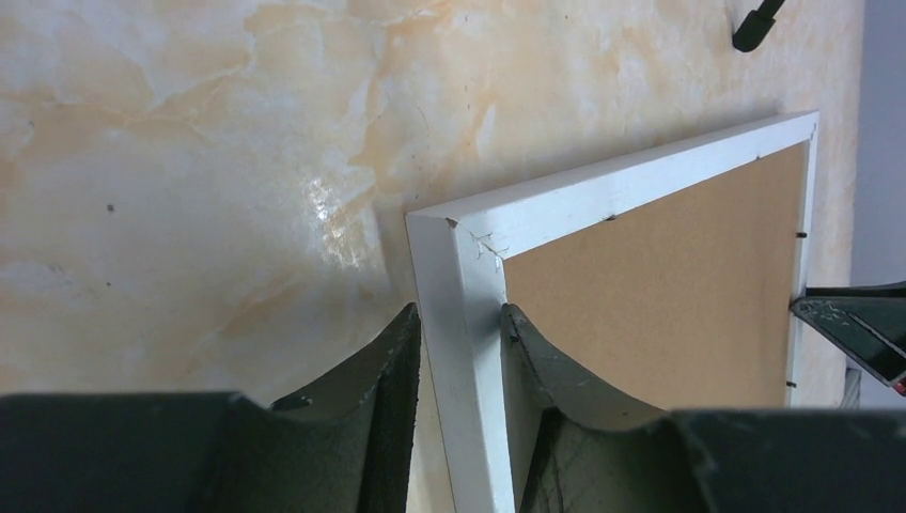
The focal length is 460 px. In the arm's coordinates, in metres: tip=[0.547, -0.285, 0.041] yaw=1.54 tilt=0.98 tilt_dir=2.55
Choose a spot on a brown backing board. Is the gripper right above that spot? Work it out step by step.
Brown backing board: at (652, 293)
Where the gripper would land: (460, 316)
Offset right in the picture ≈ 0.127 m
Offset up in the picture ≈ -0.006 m (measured parallel to the ground, though from here the point appears above the landing spot)
Picture right, in the arm's axes = (cos(yaw), sin(yaw)) = (cos(1.54), sin(1.54)) = (0.031, 1.000)
Picture up, in the arm's axes = (-sin(yaw), cos(yaw)) = (-1.000, 0.031)
Move = offset right * picture right + offset up * picture up = 0.127 * (0.031, 1.000) + (-0.006) * (-1.000, 0.031) = (0.010, 0.127) m
Goal = tip + move = (0.547, -0.285) + (0.010, 0.127) = (0.557, -0.158) m
Length of the move = sqrt(0.010^2 + 0.127^2) = 0.127 m
Lined up (within 0.02 m)? 0.127 >= 0.02, so no
